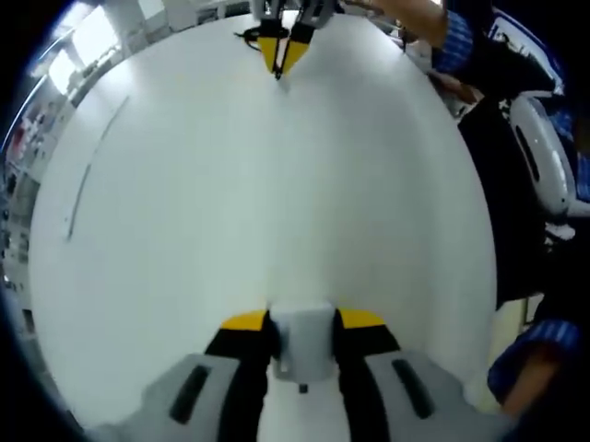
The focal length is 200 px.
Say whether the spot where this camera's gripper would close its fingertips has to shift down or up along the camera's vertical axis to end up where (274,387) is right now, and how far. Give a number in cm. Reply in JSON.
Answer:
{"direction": "down", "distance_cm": 7.3}

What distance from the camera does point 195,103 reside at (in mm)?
182

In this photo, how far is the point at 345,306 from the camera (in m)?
0.124

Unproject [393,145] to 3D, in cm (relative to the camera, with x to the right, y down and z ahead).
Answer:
(9.2, -7.4, 16.4)

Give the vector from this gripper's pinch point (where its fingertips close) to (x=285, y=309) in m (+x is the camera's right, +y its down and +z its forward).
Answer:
(-0.005, -0.003, -0.029)

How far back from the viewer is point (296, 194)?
14.7 centimetres

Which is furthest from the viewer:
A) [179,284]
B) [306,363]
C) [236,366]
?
[179,284]

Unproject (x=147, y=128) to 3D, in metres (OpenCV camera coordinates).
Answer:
(-0.196, -0.121, 0.174)

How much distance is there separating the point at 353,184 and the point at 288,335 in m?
0.119

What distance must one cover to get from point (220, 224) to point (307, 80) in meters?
0.194

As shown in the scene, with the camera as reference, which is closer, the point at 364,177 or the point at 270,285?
the point at 270,285

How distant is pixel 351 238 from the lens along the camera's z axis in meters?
0.138

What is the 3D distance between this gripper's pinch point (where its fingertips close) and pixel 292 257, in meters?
0.027

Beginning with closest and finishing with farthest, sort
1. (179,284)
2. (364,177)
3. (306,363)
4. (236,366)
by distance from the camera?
(236,366), (306,363), (179,284), (364,177)

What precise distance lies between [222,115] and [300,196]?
0.127 m

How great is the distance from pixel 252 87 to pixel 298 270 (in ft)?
0.688

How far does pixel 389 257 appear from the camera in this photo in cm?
13.4

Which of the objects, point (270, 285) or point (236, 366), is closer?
point (236, 366)

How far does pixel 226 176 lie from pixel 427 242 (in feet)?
0.585

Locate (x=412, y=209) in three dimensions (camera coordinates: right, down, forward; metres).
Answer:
(0.097, -0.010, 0.146)

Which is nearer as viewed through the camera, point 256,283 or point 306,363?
point 306,363

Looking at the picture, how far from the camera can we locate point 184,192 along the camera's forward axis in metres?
0.147

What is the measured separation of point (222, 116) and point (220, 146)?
44 mm

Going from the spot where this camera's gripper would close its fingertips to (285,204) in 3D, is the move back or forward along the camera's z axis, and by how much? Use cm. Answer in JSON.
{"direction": "forward", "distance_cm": 2.1}

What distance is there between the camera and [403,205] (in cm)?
14.6

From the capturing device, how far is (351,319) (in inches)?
3.47

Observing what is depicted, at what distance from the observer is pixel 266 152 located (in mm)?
158
